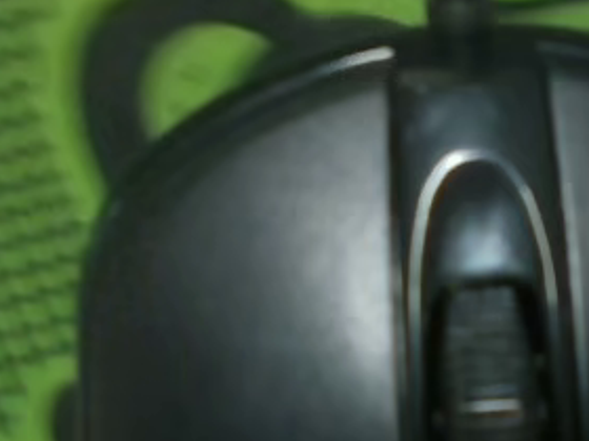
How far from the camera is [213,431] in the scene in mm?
89

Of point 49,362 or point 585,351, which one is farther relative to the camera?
point 49,362

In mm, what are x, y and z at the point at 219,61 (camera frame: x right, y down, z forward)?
(-9, -19, 157)

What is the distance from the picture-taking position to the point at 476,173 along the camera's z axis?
88mm

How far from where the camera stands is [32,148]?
16.1 centimetres

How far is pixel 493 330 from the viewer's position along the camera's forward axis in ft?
0.287

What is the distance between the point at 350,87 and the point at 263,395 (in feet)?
0.074

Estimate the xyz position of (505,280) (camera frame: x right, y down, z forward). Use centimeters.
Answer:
(1.5, 0.4, 8.8)

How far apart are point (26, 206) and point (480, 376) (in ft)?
0.291

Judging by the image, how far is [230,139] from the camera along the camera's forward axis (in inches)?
3.60

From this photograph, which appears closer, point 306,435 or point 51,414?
point 306,435

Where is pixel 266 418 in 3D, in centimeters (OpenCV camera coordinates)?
(-0.2, 1.4, 8.8)

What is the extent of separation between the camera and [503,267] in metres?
0.088

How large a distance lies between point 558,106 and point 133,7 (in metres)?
0.077

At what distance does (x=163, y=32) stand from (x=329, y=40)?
0.064 feet

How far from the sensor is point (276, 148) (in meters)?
0.090

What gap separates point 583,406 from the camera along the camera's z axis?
0.087 m

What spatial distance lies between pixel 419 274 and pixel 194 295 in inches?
0.62

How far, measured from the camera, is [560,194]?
0.089 meters
